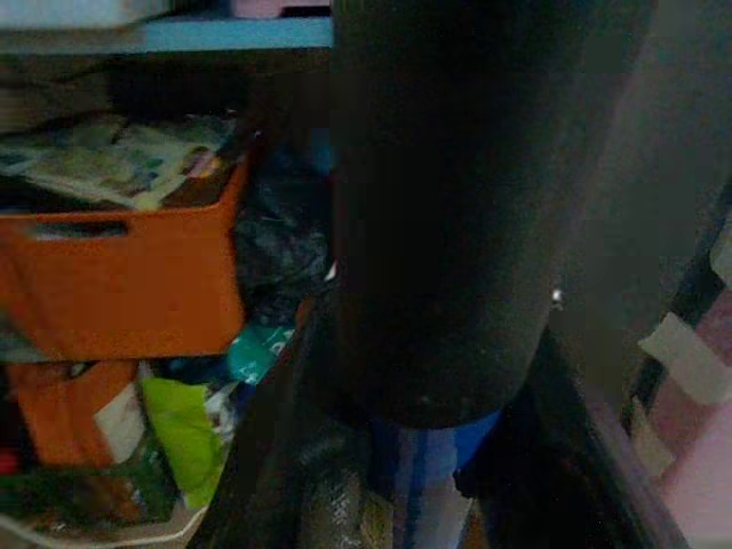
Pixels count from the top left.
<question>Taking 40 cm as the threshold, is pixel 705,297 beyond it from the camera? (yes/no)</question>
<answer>no</answer>
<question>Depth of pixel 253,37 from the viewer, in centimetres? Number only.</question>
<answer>38.5</answer>
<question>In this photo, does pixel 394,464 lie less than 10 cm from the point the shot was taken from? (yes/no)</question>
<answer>yes</answer>
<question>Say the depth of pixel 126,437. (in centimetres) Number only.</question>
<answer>71.2</answer>
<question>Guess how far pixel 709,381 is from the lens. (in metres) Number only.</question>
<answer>0.289</answer>
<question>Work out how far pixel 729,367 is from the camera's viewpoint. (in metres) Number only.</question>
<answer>0.277</answer>
